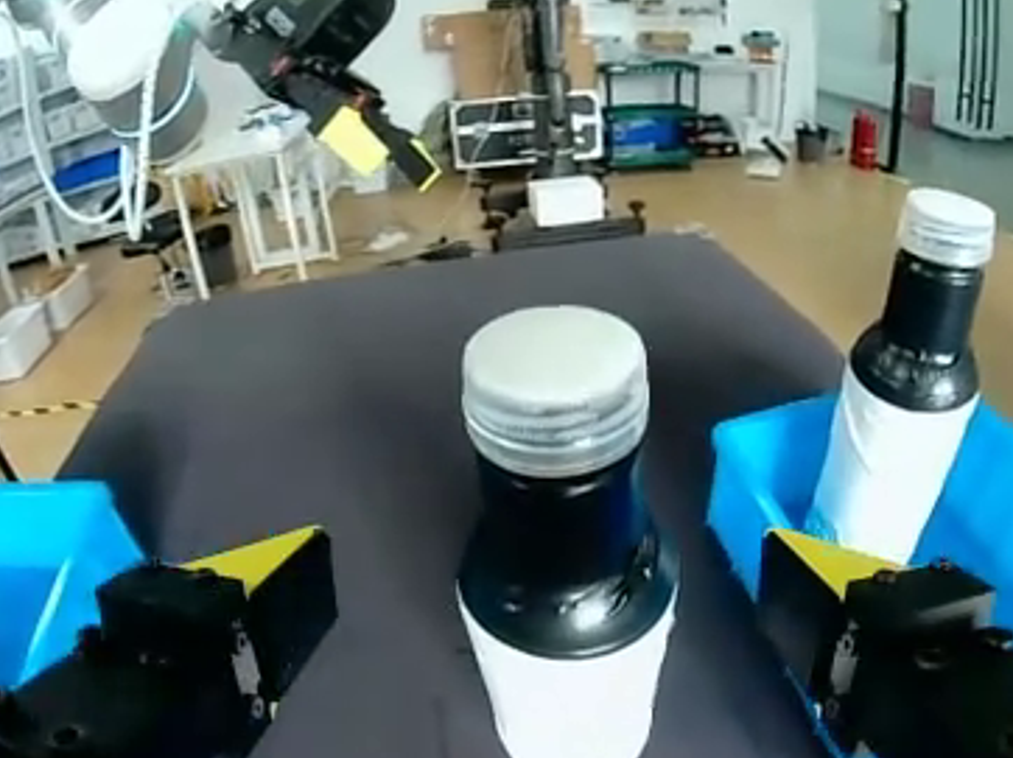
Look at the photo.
1. Is the cap at column 552, row 376 small enough across to fit a 9cm opening? Return JSON.
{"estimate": true}
2. What's the distance to the cap at column 552, row 376 from the camera position? Give it in centimeters. Return JSON.
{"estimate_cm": 11.5}
3. Depth to the bottle at column 905, row 406, please. Give it in centimeters. Return JSON.
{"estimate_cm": 20.6}
